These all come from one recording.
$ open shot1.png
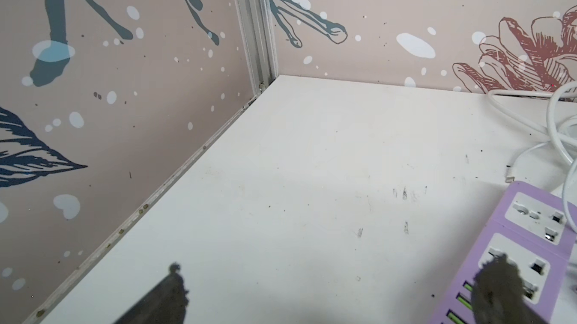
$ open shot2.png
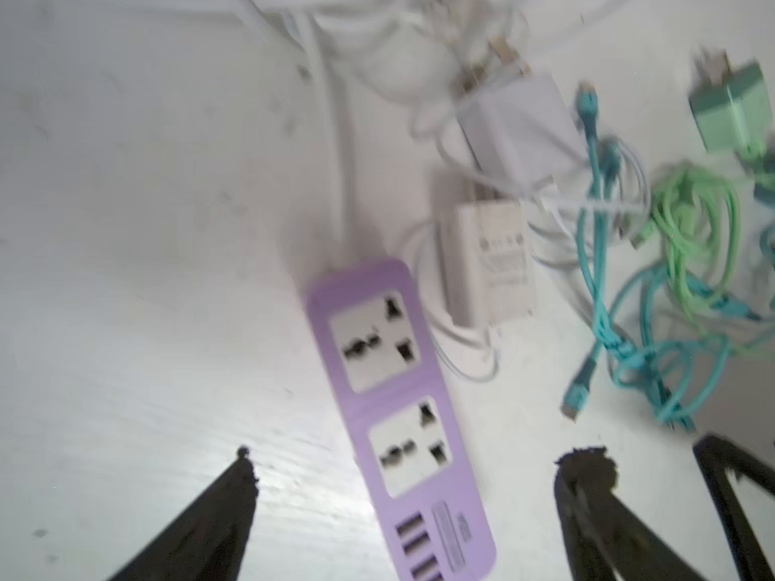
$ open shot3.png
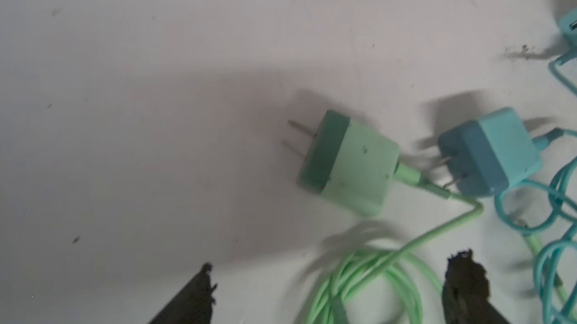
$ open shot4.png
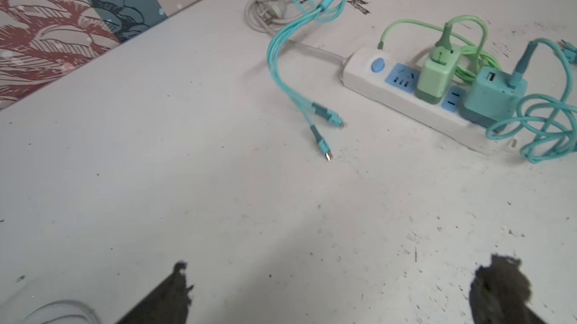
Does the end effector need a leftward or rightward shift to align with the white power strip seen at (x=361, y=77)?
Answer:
It's right for the white power strip seen at (x=361, y=77).
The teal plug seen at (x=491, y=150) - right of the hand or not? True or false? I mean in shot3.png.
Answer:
true
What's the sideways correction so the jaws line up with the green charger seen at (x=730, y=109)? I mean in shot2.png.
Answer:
Probably 0.232m right.
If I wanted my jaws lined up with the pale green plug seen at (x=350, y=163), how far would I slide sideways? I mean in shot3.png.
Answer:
It comes to 0.014m right.
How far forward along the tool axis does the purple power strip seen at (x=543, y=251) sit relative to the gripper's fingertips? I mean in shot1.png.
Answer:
0.074m along the approach axis.
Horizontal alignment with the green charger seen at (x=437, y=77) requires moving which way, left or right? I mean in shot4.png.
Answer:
It's right for the green charger seen at (x=437, y=77).
